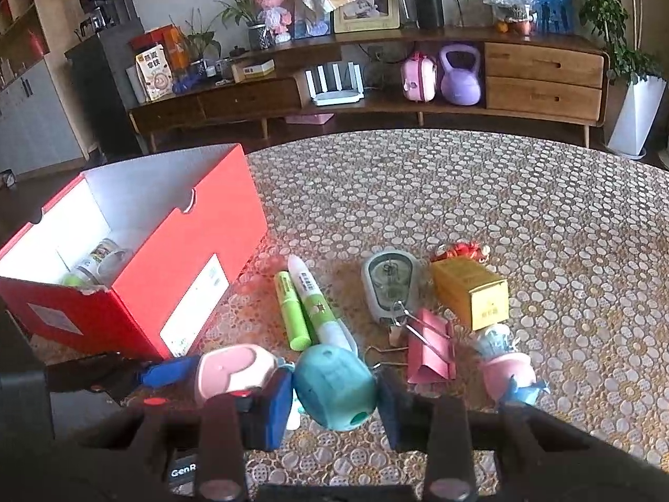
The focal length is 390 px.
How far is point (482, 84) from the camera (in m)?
1.386
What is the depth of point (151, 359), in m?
0.291
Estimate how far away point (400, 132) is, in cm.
57.4
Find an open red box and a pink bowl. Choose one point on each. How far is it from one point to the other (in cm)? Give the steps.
Open red box: at (136, 264), depth ≈ 25.2 cm
Pink bowl: at (235, 372), depth ≈ 27.0 cm
Difference in the image plane ≈ 10.4 cm
Depth difference = 27.0 - 25.2 = 1.8 cm
Distance = √(difference in the image plane² + depth difference²) = √(10.4² + 1.8²) = 10.6 cm
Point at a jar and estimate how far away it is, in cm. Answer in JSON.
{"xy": [101, 256], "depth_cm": 39.5}
